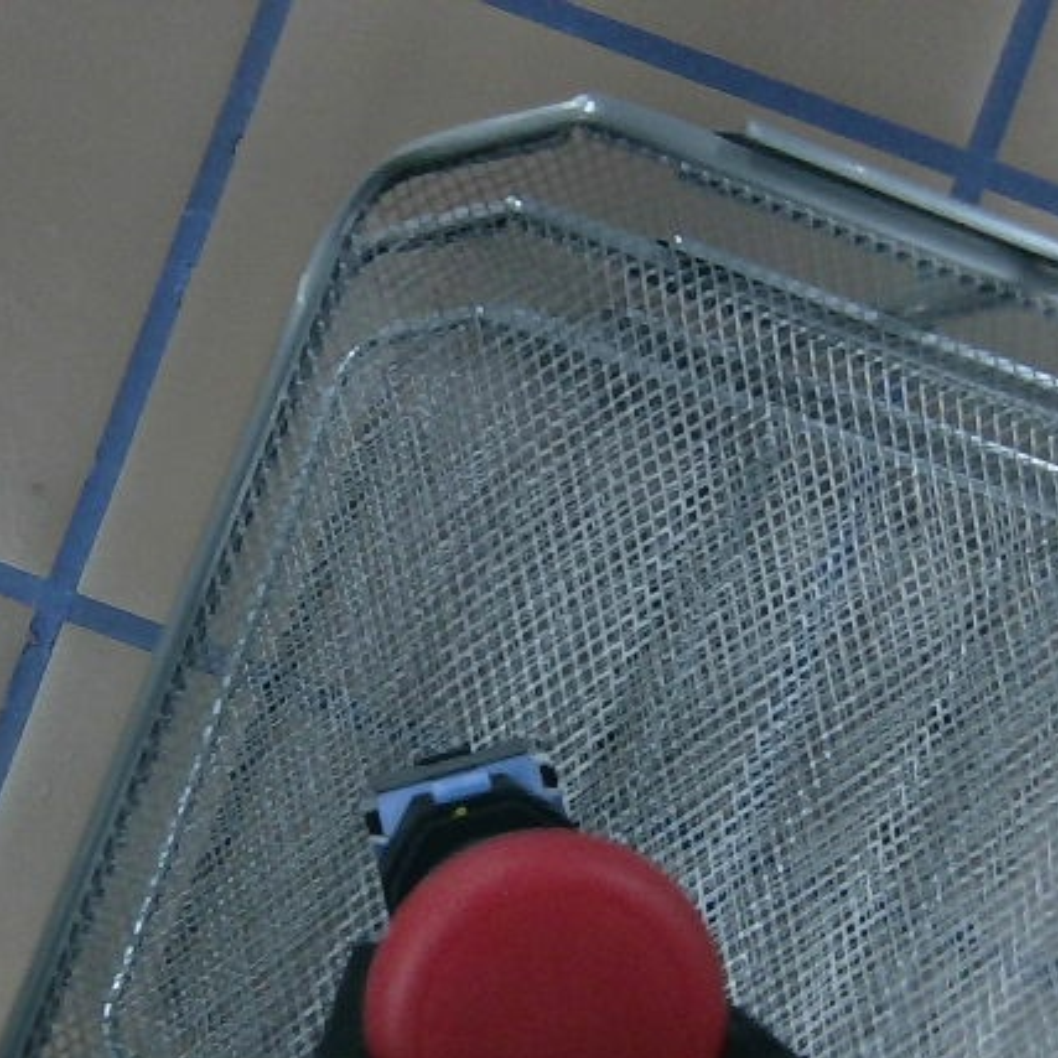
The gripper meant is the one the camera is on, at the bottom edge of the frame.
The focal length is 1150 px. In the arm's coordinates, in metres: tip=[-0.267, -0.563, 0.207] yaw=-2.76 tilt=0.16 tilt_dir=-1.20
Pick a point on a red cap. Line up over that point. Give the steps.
Red cap: at (546, 989)
Going straight down, the gripper lands at: (518, 1009)
Gap right in the image ~ 0.001 m
Gap up in the image ~ 0.011 m
Image right, in the arm's axes = (cos(yaw), sin(yaw)) = (cos(-2.76), sin(-2.76)) = (-0.928, -0.372)
Image up, in the arm's axes = (-sin(yaw), cos(yaw)) = (0.372, -0.928)
Move = gap right * image right + gap up * image up = 0.001 * (-0.928, -0.372) + 0.011 * (0.372, -0.928) = (0.003, -0.011) m
New position = tip + move = (-0.267, -0.563) + (0.003, -0.011) = (-0.264, -0.574) m
Length of the move = sqrt(0.003**2 + (-0.011)**2) = 0.011 m
Already lined up (within 0.02 m)? 0.011 < 0.02, so yes
